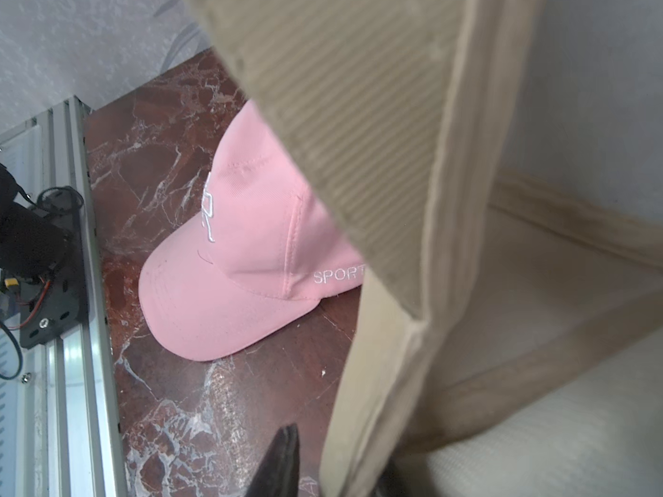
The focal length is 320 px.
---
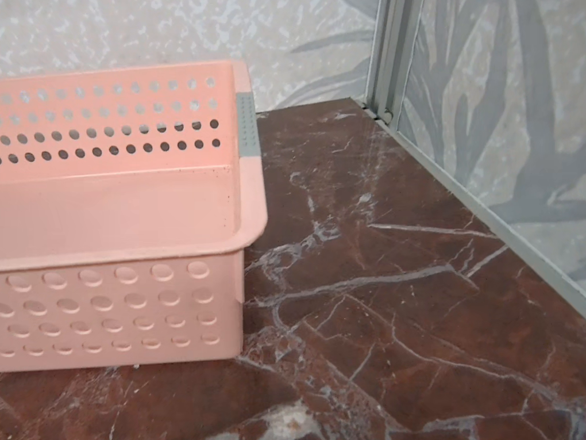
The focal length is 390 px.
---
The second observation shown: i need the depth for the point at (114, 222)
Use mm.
278 mm

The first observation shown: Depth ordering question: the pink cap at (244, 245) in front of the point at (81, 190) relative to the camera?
yes

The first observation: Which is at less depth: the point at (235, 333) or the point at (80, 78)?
the point at (235, 333)

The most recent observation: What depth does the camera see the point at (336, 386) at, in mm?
195 mm

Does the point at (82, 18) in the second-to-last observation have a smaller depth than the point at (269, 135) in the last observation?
no

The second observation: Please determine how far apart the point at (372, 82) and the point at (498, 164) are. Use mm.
186 mm

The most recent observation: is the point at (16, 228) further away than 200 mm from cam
yes

